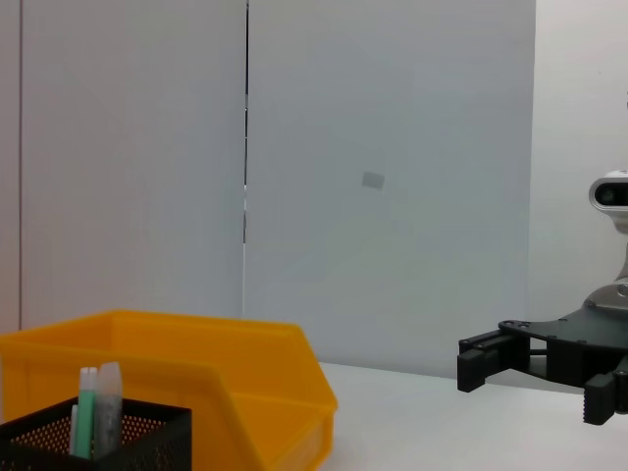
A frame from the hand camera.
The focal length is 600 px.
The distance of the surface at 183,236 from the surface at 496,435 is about 420 mm.
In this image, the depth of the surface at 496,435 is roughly 578 mm.
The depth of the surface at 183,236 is 744 mm.
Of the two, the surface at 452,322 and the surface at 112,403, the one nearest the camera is the surface at 112,403.
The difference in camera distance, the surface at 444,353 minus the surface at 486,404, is 122 mm.
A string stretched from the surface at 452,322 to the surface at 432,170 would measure 203 mm.
